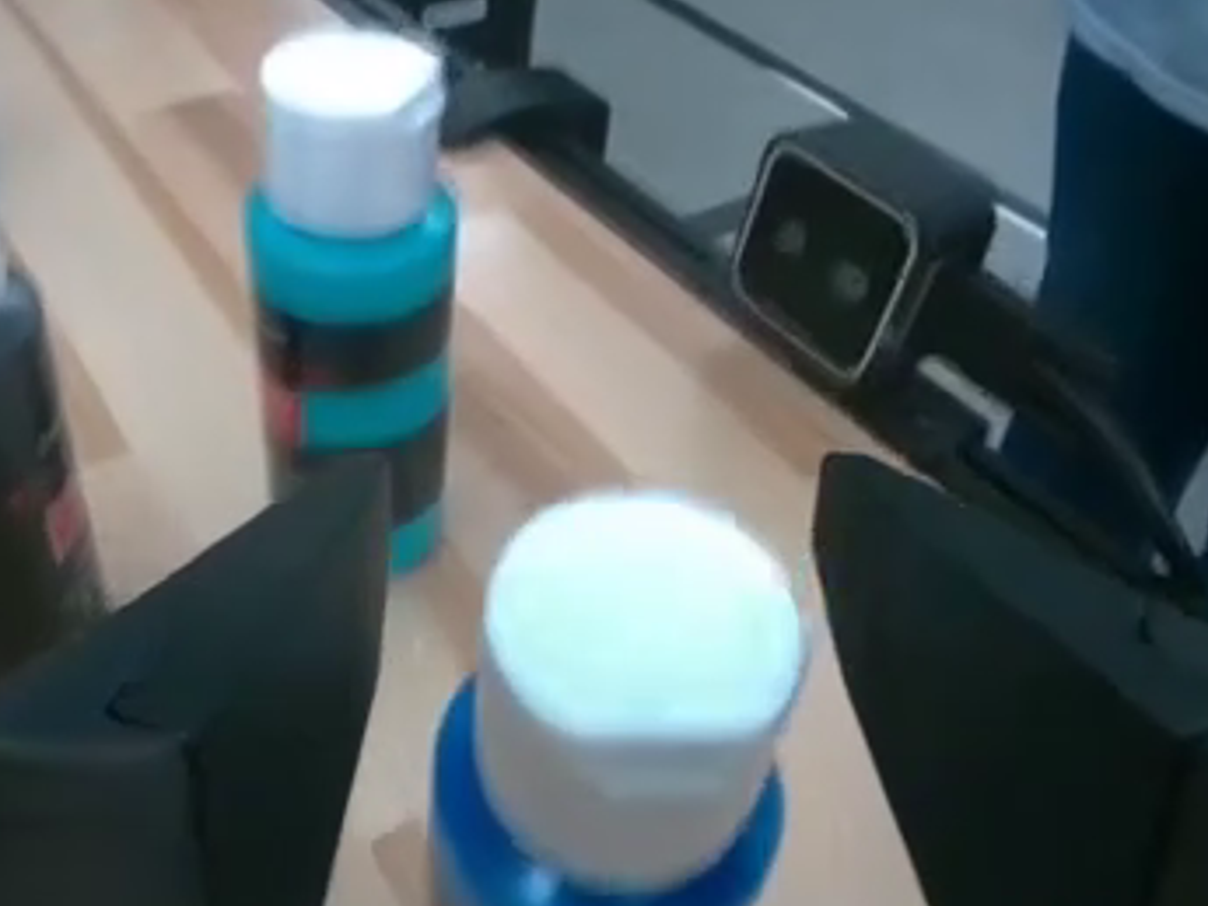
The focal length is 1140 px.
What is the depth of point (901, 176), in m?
0.242
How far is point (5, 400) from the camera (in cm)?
15.2
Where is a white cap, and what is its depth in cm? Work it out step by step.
Pixel: (639, 620)
Edges: (477, 692), (796, 692)
Apparent span = 796 - 477 = 319 px
Real span ≈ 2.6 cm
Depth = focal length · real span / apparent span = 1140 · 2.6 / 319 = 9.3 cm
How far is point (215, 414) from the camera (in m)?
0.249
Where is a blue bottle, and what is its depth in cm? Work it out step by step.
Pixel: (351, 208)
Edges: (256, 295), (448, 304)
Apparent span = √((448 - 256)² + (304 - 295)²) = 192 px
Real span ≈ 3.0 cm
Depth = focal length · real span / apparent span = 1140 · 3.0 / 192 = 17.8 cm
